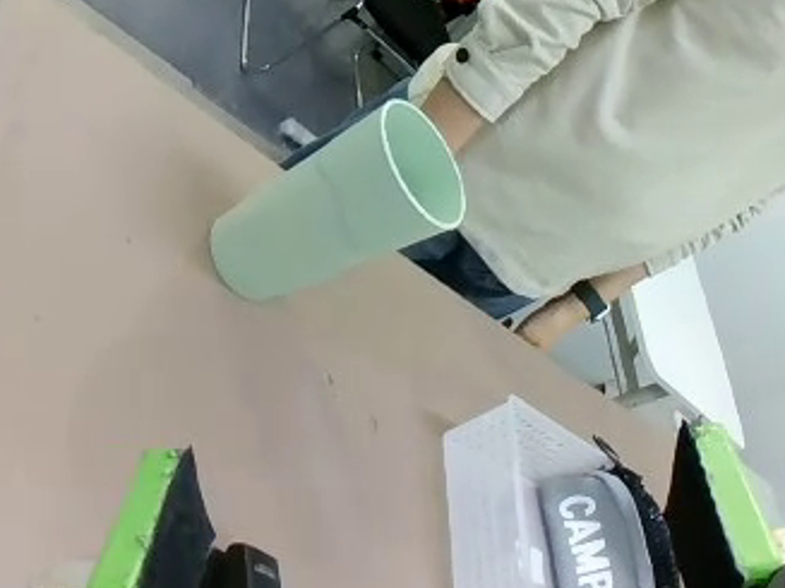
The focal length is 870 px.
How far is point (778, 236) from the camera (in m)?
3.54
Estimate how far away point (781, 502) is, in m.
3.26
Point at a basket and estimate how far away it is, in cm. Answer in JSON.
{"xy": [495, 507], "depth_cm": 65.0}
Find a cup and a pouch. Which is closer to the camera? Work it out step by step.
Cup: pixel (332, 226), depth ≈ 53.0 cm
Pouch: pixel (608, 567), depth ≈ 77.6 cm
Comparison: 53.0 < 77.6
Closer to the camera: cup
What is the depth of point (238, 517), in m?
0.50
